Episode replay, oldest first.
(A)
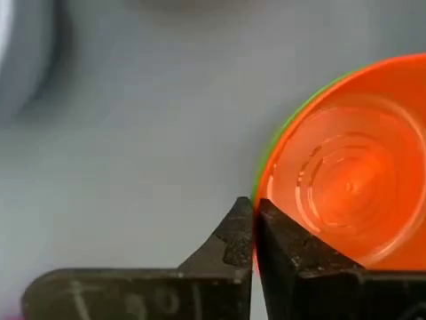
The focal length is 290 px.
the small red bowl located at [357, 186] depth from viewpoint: 0.13 metres
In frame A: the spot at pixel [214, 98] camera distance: 0.17 metres
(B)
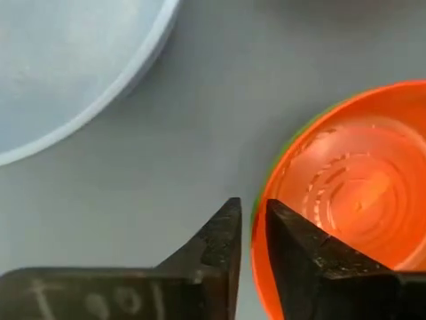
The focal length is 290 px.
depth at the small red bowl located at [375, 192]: 0.13 metres
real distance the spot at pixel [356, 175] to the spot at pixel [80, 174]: 0.13 metres
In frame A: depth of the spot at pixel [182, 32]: 0.17 metres
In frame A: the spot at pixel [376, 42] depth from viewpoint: 0.17 metres
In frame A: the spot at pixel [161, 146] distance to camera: 0.17 metres
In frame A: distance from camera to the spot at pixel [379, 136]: 0.13 metres
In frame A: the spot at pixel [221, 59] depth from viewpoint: 0.17 metres
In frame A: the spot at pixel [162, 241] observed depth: 0.18 metres
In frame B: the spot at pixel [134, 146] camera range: 0.14 metres
